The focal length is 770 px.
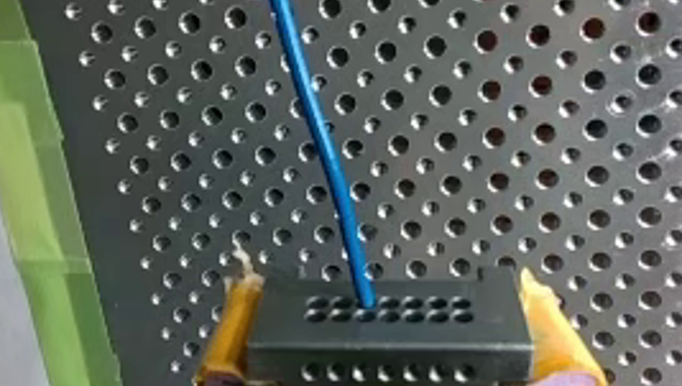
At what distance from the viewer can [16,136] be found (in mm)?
362

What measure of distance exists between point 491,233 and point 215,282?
13.6cm

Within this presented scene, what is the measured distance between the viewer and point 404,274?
35.1 cm

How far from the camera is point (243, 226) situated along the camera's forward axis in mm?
357

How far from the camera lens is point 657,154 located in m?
0.304

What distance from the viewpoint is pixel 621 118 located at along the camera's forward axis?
0.301 meters

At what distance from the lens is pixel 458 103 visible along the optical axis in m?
0.312

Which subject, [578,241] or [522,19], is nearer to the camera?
[522,19]

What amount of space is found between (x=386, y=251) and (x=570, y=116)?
0.102m

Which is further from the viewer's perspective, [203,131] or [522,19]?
[203,131]

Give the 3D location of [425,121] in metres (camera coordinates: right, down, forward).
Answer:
(0.035, -0.030, 0.322)

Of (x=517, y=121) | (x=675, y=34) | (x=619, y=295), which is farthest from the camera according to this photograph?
(x=619, y=295)

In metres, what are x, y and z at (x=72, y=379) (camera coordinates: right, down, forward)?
(-0.142, 0.099, 0.417)

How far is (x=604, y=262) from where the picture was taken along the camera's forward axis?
0.330m

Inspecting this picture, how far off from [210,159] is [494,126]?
12.6 cm

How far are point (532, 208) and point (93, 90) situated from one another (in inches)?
7.79

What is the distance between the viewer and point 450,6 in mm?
297
